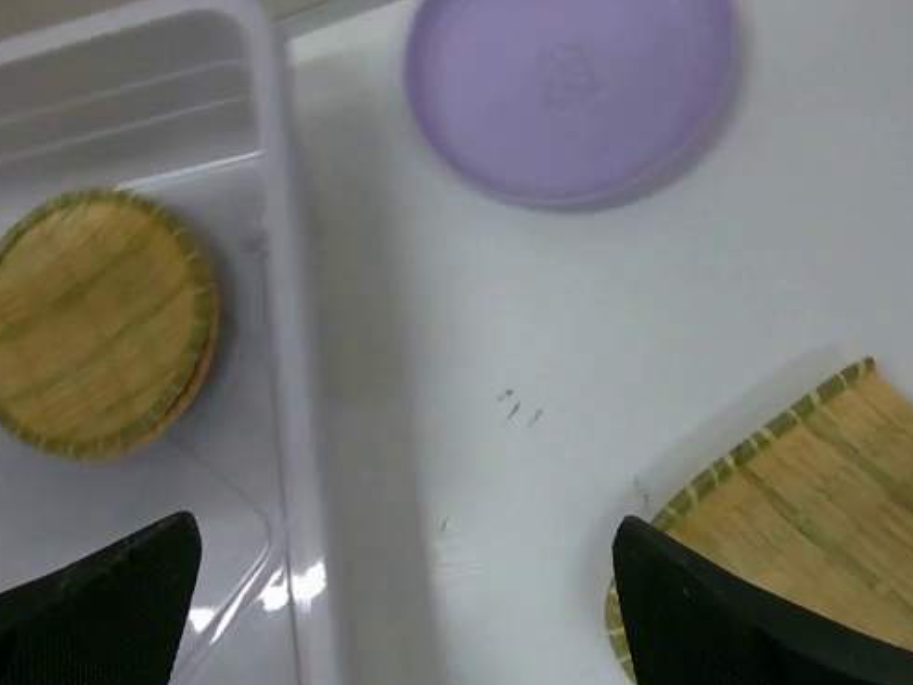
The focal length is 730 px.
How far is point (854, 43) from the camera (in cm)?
42.8
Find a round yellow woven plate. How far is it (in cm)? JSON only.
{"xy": [93, 313], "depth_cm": 48.2}
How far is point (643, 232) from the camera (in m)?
0.440
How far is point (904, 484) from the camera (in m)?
0.378
